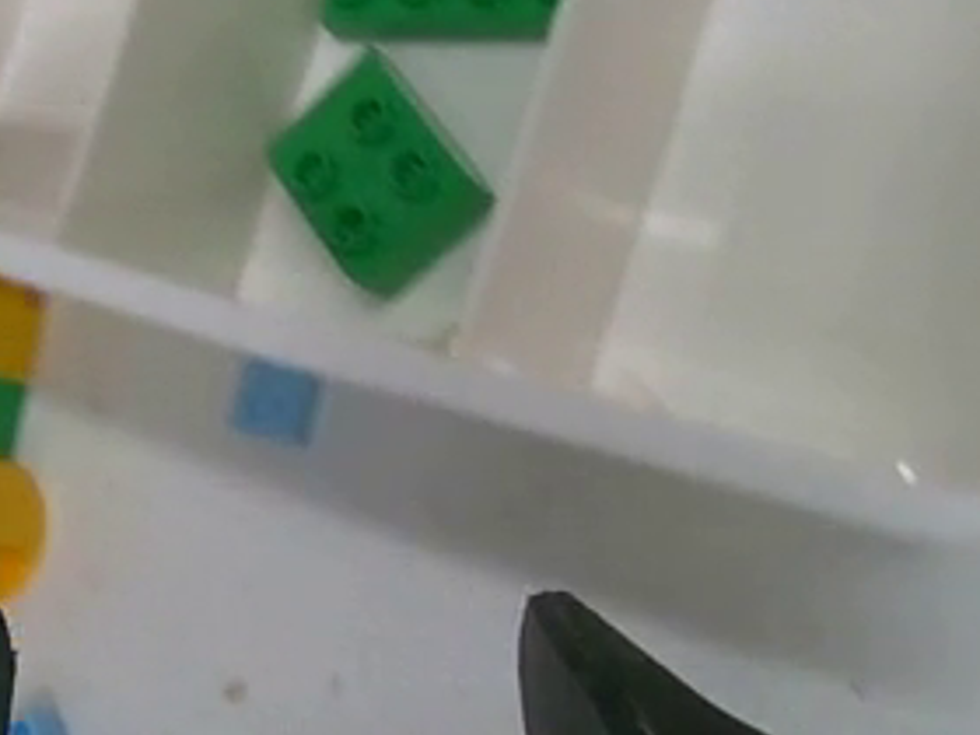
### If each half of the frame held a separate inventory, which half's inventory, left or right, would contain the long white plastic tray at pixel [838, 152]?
right

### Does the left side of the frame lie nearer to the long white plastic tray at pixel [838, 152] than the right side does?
no

